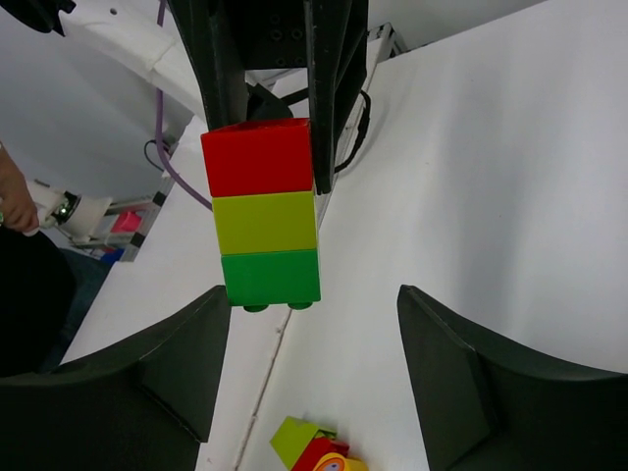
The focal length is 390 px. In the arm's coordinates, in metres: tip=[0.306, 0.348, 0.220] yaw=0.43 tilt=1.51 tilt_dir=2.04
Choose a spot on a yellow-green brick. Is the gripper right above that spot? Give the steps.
Yellow-green brick: pixel (276, 221)
Going straight down, the gripper lands at: (313, 296)
Gap right in the image ≈ 0.012 m (measured parallel to the ground, though from here the point appears left of the landing spot)
Gap up in the image ≈ 0.005 m
Image right, in the arm's axes = (cos(yaw), sin(yaw)) = (cos(0.43), sin(0.43)) = (0.909, 0.417)
Image up, in the arm's axes = (-sin(yaw), cos(yaw)) = (-0.417, 0.909)
Move = gap right × image right + gap up × image up = 0.012 × (0.909, 0.417) + 0.005 × (-0.417, 0.909) = (0.009, 0.010) m
Goal = tip + move = (0.306, 0.348) + (0.009, 0.010) = (0.315, 0.358) m
Distance to move = √(0.009² + 0.010²) = 0.013 m
Lined up (within 0.02 m)? 0.013 < 0.02, so yes
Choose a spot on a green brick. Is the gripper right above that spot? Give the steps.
Green brick: pixel (276, 277)
Going straight down, the gripper lands at: (313, 296)
Gap right in the image ≈ 0.003 m
Gap up in the image ≈ -0.006 m (measured parallel to the ground, though from here the point appears above the landing spot)
Image right, in the arm's axes = (cos(yaw), sin(yaw)) = (cos(0.43), sin(0.43)) = (0.909, 0.417)
Image up, in the arm's axes = (-sin(yaw), cos(yaw)) = (-0.417, 0.909)
Move = gap right × image right + gap up × image up = 0.003 × (0.909, 0.417) + (-0.006) × (-0.417, 0.909) = (0.005, -0.004) m
Goal = tip + move = (0.306, 0.348) + (0.005, -0.004) = (0.311, 0.344) m
Distance to move = √(0.005² + (-0.004)²) = 0.006 m
Lined up (within 0.02 m)? 0.006 < 0.02, so yes
